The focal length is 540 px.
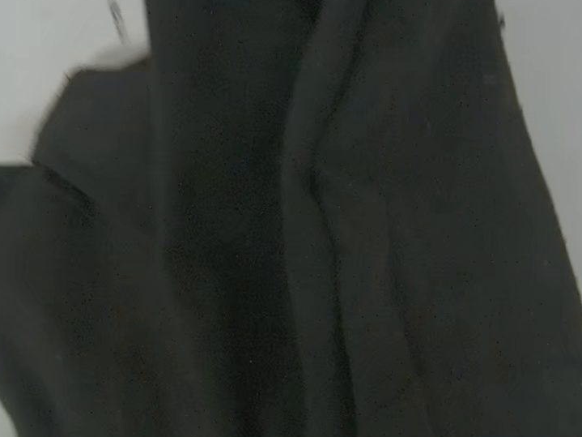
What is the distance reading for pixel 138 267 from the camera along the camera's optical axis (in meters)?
0.171

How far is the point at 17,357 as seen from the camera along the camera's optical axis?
0.168 m

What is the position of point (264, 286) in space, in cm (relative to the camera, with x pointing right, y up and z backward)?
(-0.9, -2.0, -16.9)

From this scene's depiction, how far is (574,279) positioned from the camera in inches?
7.39

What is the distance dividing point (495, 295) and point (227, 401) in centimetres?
8.4

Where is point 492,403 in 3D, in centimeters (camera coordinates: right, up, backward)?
(5.5, -4.9, -16.2)

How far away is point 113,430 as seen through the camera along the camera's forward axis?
16.2 centimetres

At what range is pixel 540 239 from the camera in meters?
0.188

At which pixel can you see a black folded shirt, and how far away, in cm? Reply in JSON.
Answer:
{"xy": [320, 261], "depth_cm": 15.7}

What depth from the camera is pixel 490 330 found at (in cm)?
17.1

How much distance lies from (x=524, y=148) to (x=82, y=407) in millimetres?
160

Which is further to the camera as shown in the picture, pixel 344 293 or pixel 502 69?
pixel 502 69

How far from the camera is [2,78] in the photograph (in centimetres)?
23.5

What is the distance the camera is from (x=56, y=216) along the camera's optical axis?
0.178m

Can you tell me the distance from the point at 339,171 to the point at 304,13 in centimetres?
5.6
